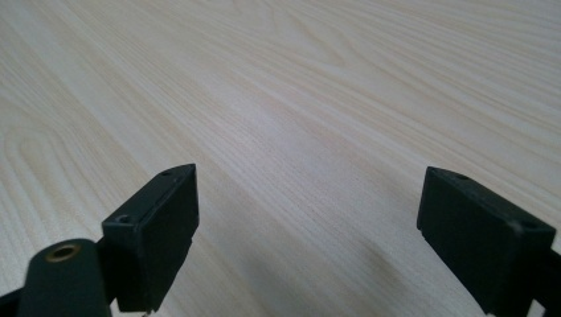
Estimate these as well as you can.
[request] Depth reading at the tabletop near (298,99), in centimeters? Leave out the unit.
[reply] 16.9
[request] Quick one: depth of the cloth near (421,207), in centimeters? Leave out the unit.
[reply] Not found
